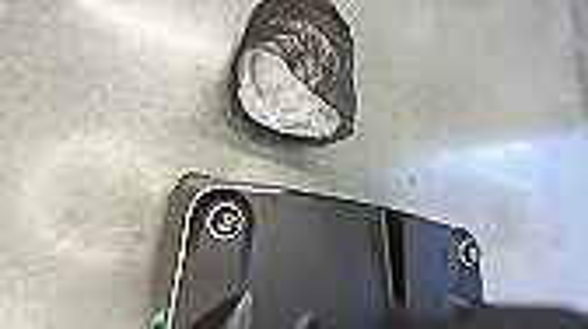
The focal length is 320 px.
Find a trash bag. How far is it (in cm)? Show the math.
Pixel: (292, 82)
Edge pixels: (236, 71), (351, 71)
Apparent size = 351 - 236 = 115 px
Physical size ≈ 25.5 cm
Depth = focal length * physical size / apparent size = 320 * 25.5 / 115 = 71.0 cm
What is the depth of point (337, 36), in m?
0.688
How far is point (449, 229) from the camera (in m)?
0.705
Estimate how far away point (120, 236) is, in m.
0.693
